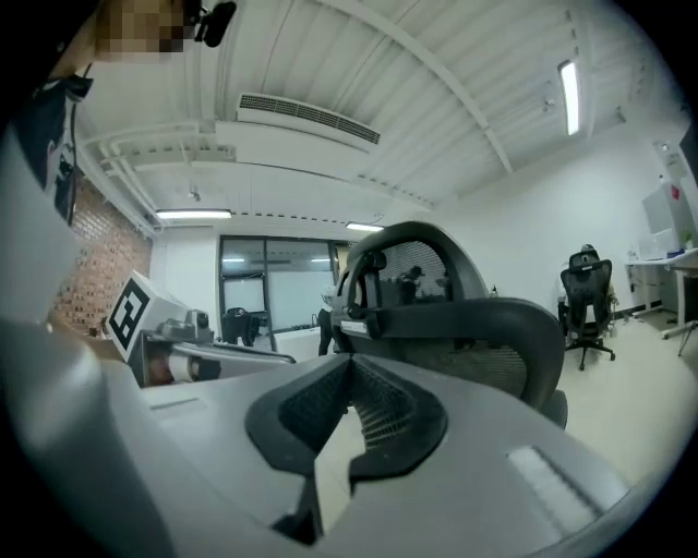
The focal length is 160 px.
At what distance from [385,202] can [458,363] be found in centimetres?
334.2

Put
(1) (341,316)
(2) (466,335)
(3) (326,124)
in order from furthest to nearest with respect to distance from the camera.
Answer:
(3) (326,124), (1) (341,316), (2) (466,335)

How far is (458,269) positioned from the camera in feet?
0.67

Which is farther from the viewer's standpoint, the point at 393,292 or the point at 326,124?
the point at 326,124

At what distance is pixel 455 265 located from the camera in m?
0.21

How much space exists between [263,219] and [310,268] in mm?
1465

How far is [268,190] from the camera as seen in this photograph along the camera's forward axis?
2.25 meters

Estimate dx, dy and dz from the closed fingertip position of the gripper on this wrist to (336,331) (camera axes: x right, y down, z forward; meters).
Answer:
(-0.042, 0.116, 0.363)

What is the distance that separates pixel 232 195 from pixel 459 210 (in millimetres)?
4081

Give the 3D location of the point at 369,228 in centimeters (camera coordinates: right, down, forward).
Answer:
(32.7, -94.9, 324.3)

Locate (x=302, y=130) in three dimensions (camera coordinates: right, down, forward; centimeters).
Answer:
(-46.1, -132.6, 117.4)

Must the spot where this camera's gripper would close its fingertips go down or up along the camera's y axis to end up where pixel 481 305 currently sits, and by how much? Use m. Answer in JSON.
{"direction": "up", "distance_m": 0.024}

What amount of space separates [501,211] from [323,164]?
2891mm

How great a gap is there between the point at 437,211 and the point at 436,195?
0.36 m

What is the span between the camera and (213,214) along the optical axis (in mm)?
1829

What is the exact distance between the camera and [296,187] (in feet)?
7.67

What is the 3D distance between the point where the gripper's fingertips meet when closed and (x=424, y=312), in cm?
11.2

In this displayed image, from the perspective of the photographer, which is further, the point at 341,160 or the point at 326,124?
the point at 341,160

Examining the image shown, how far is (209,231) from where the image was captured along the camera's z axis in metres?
2.49

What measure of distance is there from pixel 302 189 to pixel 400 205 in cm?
200.7

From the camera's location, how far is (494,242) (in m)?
2.27

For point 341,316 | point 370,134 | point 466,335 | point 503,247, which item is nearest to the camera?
point 466,335

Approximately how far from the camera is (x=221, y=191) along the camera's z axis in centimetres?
195.5

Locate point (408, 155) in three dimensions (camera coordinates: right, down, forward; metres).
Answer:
(0.775, -1.679, 1.932)

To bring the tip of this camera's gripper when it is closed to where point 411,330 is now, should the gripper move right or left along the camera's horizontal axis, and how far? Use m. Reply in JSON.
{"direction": "right", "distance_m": 0.079}

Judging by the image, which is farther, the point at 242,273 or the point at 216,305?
the point at 242,273

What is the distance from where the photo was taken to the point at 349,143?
140.8cm
